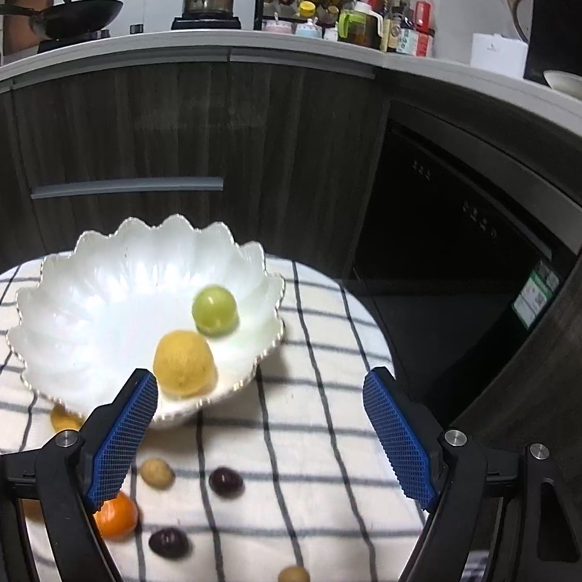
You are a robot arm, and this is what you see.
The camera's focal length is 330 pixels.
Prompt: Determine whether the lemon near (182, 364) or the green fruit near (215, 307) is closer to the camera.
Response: the lemon

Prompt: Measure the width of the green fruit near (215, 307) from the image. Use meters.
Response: About 0.047 meters across.

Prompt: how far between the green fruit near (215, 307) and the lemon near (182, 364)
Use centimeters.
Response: They're about 8.5 centimeters apart.

